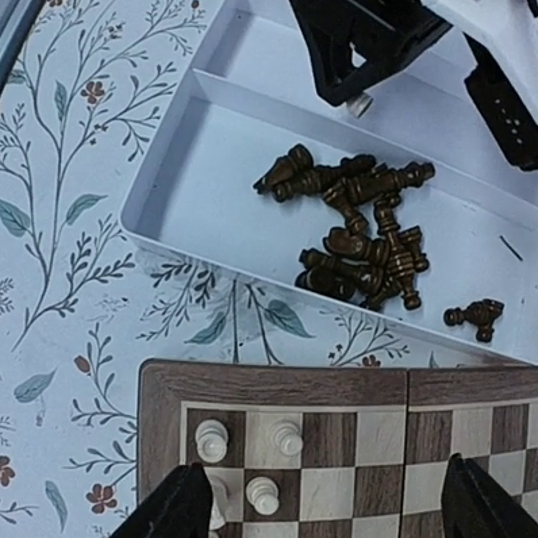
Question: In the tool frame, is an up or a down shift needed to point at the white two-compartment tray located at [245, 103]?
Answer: up

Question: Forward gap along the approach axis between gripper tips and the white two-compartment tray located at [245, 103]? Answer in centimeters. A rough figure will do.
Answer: about 22 centimeters

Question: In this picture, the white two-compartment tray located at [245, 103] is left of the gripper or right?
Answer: left

